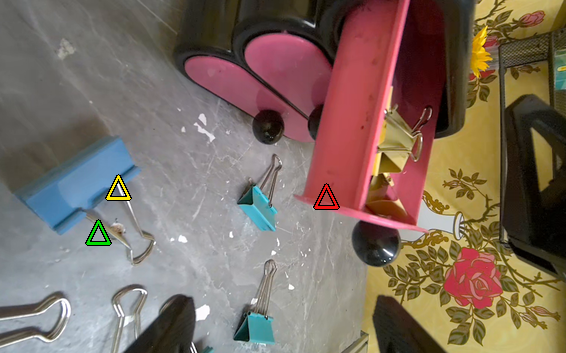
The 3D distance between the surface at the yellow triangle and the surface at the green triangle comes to 0.029 m.
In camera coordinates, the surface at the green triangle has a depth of 0.156 m.
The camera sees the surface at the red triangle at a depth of 0.104 m.
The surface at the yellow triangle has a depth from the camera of 0.154 m.
